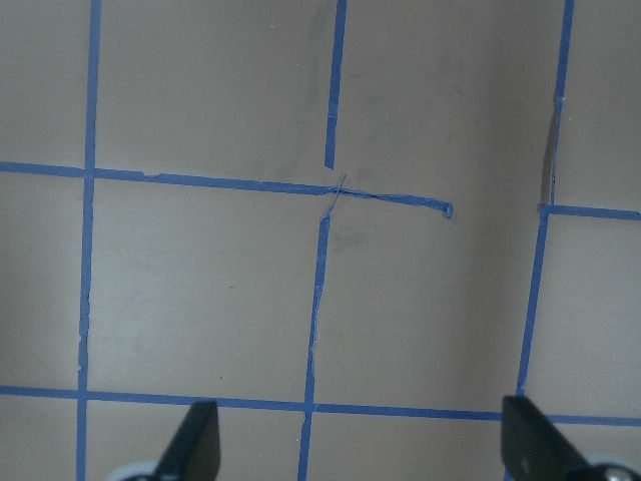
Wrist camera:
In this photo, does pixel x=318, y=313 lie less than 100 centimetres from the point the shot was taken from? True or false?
true
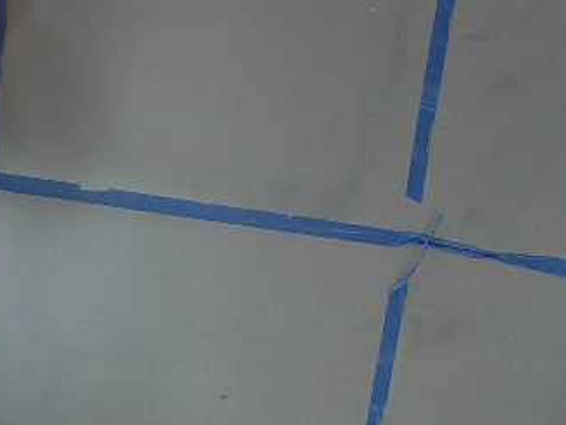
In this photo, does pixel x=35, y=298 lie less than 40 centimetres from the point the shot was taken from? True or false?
false
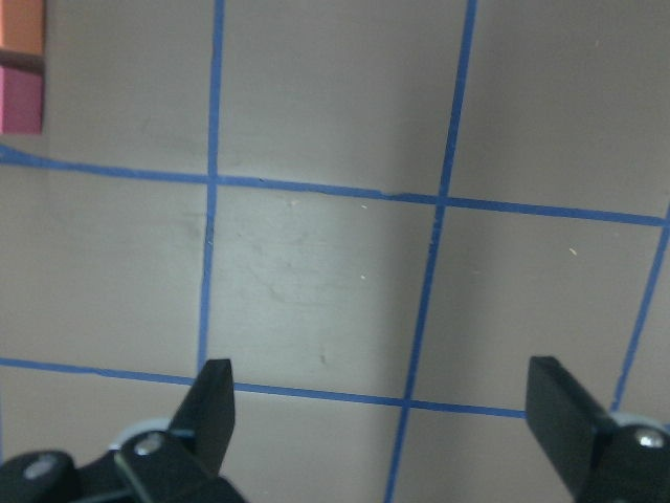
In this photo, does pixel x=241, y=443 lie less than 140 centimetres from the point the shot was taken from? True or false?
true
